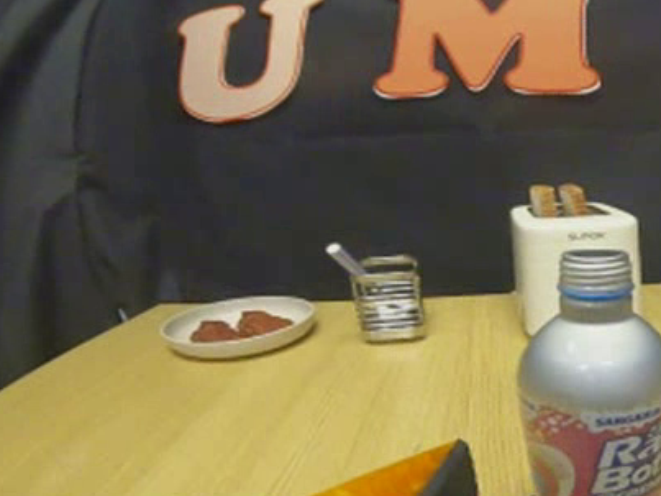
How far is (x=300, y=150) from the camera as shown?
0.80 meters

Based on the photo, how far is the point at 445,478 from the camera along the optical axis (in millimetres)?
129

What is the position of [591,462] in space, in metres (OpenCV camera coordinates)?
(0.088, 0.092, 0.166)

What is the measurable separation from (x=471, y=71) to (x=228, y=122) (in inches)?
15.26

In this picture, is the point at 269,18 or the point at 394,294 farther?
the point at 269,18

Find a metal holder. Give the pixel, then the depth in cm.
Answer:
[387,296], 54.9 cm

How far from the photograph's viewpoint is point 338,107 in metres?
0.76

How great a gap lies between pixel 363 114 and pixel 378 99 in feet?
0.10

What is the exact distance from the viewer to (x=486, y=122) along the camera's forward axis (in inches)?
26.85

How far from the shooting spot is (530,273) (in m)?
0.49

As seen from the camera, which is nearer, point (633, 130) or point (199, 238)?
point (633, 130)

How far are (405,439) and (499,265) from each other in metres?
0.43

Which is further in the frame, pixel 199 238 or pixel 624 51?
pixel 199 238

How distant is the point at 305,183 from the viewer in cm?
80.1

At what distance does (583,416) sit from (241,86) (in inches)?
30.84

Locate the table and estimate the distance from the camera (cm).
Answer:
[187, 424], 43.0 cm

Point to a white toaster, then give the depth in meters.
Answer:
[538,263], 0.483 meters

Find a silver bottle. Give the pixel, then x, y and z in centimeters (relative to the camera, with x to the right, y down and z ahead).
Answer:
(597, 411), at (8.7, 6.6, 15.9)

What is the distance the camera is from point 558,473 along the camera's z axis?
178 millimetres

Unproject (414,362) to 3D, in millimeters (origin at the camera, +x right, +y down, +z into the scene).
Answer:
(74, 120, 488)

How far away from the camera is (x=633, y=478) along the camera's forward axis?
0.16m
